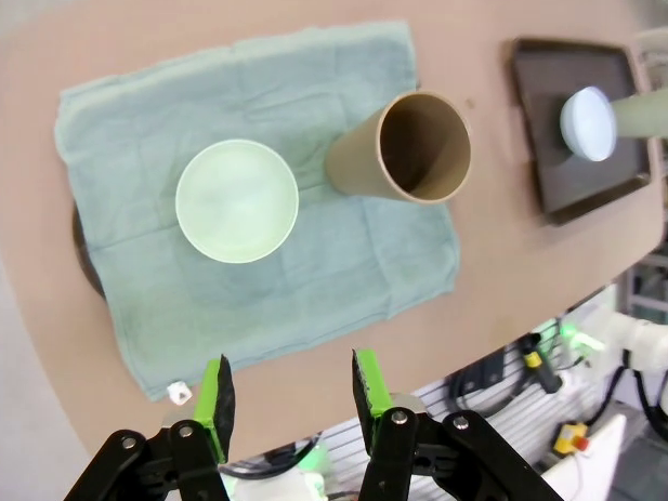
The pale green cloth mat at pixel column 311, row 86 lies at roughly 0.405 metres from the camera.
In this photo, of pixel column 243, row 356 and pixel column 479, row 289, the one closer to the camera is pixel column 243, row 356.
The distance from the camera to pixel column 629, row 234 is 0.643 metres.
